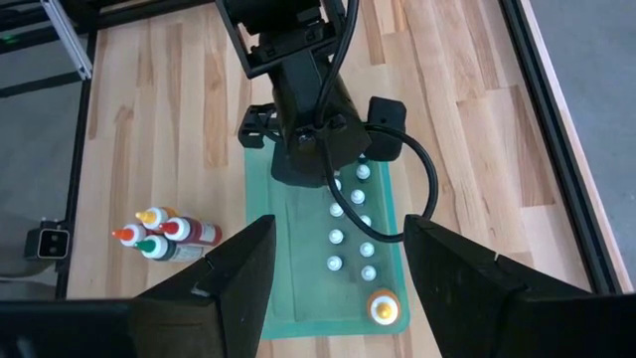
Q: The yellow-tipped bottle at <155, 215> sideways from the fingers: how far?
[1] 21 cm to the left
[2] 21 cm to the right
A: [1]
Q: Estimate how much forward motion is left before the fingertips draw even with the yellow-tipped bottle at <155, 215>.
[1] 18 cm
[2] 26 cm
[3] 12 cm
[4] 8 cm
A: [2]
Q: Determine whether the white dropper cap at <336, 237> is within 22 cm of the end-effector fingertips.
[1] Yes
[2] No
A: [2]
